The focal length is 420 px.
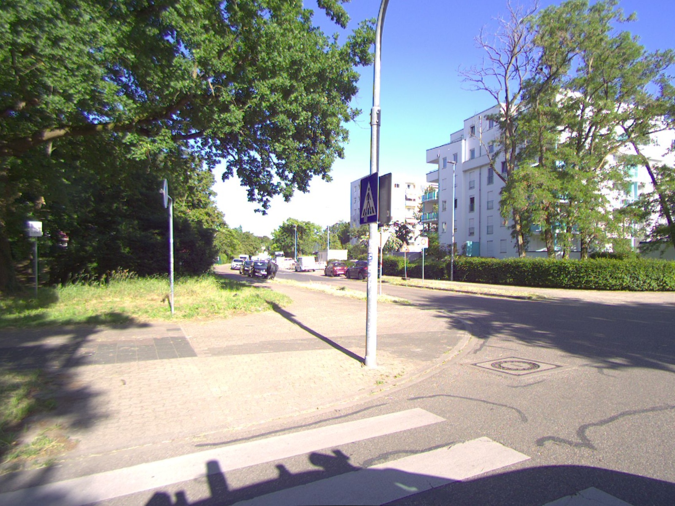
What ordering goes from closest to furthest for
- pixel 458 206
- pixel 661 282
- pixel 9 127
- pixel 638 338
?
pixel 638 338
pixel 9 127
pixel 661 282
pixel 458 206

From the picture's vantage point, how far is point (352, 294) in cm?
1716

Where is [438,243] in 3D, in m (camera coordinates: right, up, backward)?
(11.10, 0.97, -45.18)

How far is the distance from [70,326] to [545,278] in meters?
22.8

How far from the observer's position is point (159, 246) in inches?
1015

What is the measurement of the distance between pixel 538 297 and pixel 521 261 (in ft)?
25.8

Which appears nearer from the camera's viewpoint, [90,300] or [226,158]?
[90,300]

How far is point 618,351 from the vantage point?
283 inches

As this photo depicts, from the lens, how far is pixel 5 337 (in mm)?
7573

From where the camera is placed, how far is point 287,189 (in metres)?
17.4

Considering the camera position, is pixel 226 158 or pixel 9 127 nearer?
pixel 9 127

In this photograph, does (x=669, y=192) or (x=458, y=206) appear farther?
(x=458, y=206)

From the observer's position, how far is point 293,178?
18.4 meters

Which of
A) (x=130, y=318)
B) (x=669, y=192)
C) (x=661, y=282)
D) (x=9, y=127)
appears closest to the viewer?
(x=130, y=318)

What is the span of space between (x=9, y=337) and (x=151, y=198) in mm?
26454

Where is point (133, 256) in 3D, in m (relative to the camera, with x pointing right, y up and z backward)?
(-11.77, -0.17, -24.24)

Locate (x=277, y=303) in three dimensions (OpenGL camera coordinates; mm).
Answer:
(-1858, -1499, -12890)

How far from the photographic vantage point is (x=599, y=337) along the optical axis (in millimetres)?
8406

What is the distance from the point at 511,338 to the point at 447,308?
544cm

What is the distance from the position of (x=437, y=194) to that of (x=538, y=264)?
33.8 m

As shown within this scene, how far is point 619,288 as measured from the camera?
21.0m

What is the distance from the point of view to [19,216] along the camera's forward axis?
14.0 metres

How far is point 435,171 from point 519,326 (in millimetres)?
49260
